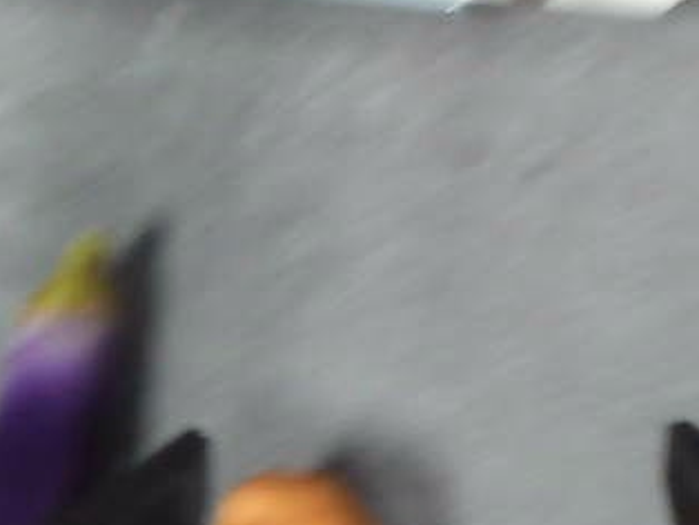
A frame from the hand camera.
Quick one: depth of pixel (501, 32)?
A: 0.189 meters B: 0.348 meters
Answer: B
Can you tell how far the eggplant near (43, 423) is from the camera?
A: 0.351 meters B: 0.642 meters
Answer: A
What's the length of the vector from the eggplant near (43, 423) to pixel (161, 221)?
A: 0.043 meters B: 0.161 meters C: 0.310 meters D: 0.083 meters
Answer: D
Using depth, how far is pixel (448, 150) from pixel (332, 139)?
A: 0.045 meters B: 0.025 meters
Answer: A
Which of pixel (332, 139) and pixel (550, 314) is the camera farther from?
A: pixel (550, 314) B: pixel (332, 139)
Answer: B
